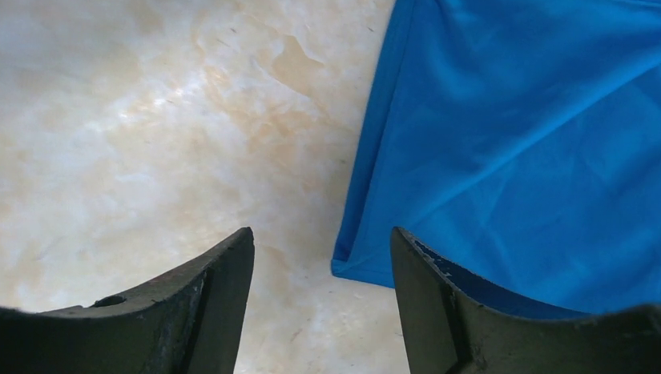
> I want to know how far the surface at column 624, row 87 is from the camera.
Along the camera's viewing axis, the surface at column 624, row 87 is 245 millimeters out.
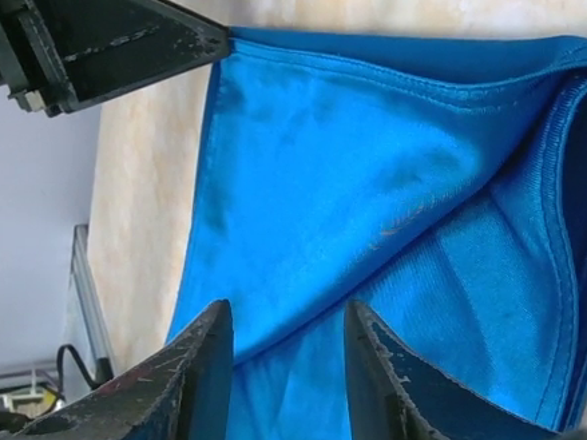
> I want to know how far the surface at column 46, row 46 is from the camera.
Along the camera's viewing axis, the surface at column 46, row 46 is 276 millimeters out.
